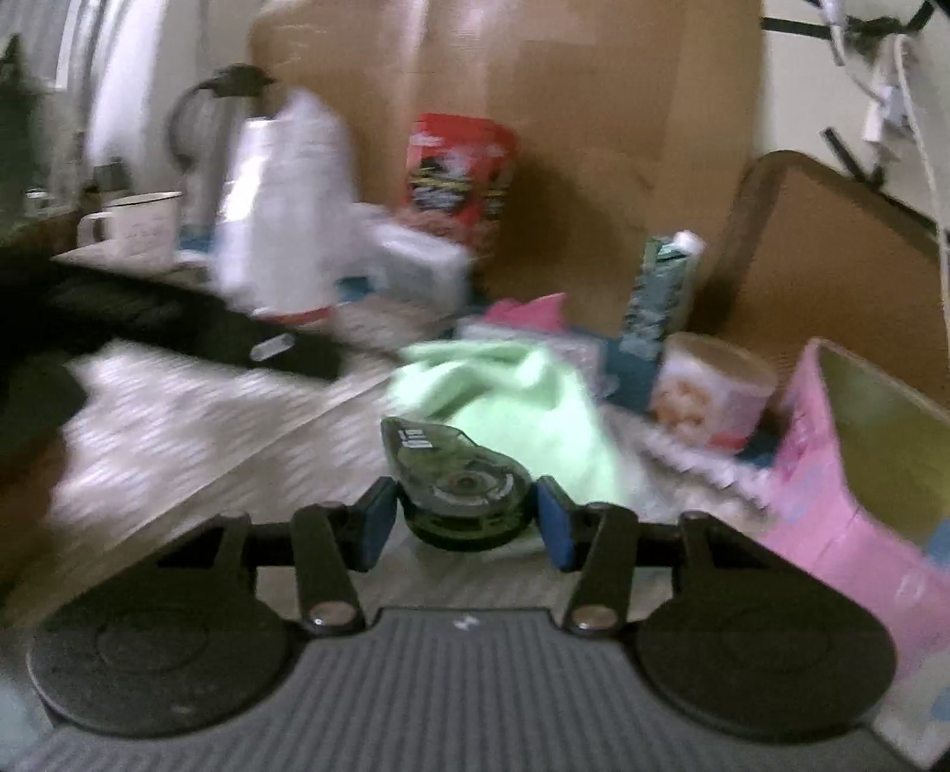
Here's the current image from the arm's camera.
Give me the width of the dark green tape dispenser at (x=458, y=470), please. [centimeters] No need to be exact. Approximately 4 centimeters
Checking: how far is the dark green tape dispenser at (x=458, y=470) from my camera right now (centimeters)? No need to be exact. Approximately 13 centimeters
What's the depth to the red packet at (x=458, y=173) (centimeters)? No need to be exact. Approximately 39 centimeters
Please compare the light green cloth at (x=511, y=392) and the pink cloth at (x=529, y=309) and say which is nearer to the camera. The light green cloth
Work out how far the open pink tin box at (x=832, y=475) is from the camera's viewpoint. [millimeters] Approximately 123 millimeters
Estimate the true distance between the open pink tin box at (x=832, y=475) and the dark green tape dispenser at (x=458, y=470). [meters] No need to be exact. Approximately 0.14 meters
